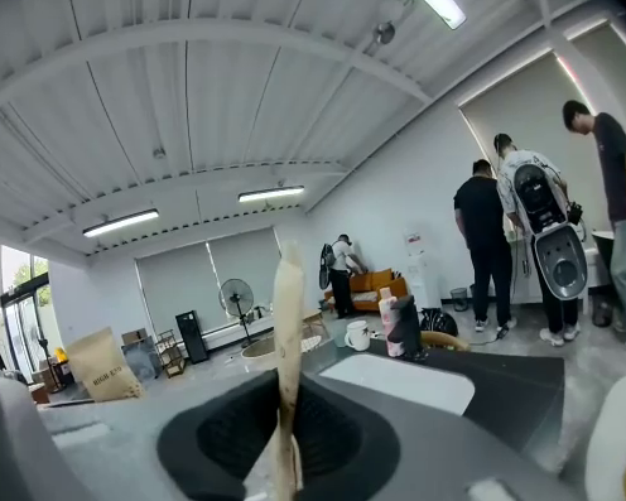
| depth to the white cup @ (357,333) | 0.650 m |
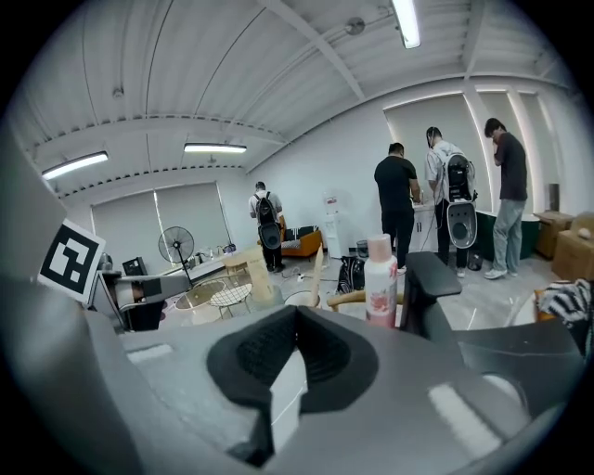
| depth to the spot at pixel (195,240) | 3.365 m |
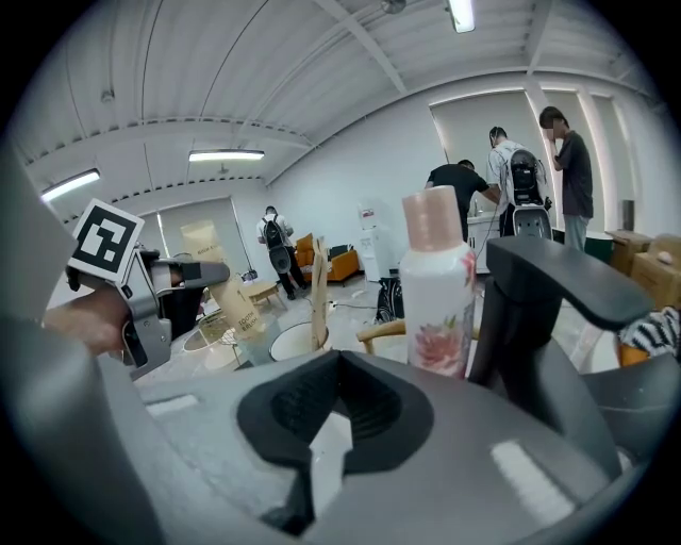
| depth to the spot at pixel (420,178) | 2.061 m |
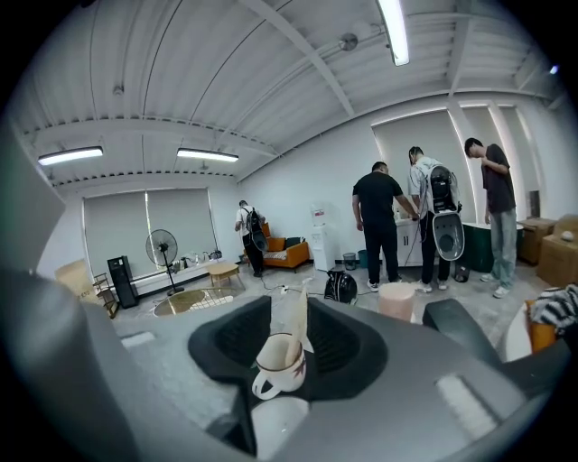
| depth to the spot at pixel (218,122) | 1.784 m |
